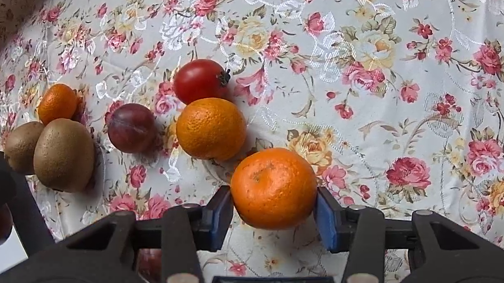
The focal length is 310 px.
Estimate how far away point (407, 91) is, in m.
0.18
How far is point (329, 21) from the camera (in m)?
0.20
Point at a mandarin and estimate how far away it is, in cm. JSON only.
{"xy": [273, 188], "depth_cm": 11.5}
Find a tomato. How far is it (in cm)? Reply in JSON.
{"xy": [200, 80], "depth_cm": 18.2}
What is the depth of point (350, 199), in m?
0.17
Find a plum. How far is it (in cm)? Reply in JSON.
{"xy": [131, 128], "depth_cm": 18.3}
